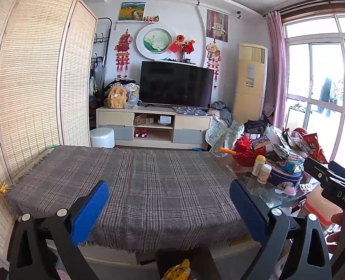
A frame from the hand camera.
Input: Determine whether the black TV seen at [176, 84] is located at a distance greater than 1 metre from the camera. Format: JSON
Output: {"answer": true}
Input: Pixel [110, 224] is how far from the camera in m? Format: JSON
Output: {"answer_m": 0.33}
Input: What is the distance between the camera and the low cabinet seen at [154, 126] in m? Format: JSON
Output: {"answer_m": 1.87}
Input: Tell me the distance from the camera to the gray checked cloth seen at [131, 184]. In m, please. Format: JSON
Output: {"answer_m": 0.52}
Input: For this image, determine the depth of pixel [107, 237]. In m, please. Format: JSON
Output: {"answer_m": 0.33}
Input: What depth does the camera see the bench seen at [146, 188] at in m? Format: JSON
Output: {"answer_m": 0.51}
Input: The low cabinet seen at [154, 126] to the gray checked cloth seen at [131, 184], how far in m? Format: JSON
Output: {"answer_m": 1.39}
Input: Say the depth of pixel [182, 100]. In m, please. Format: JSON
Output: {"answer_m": 2.15}
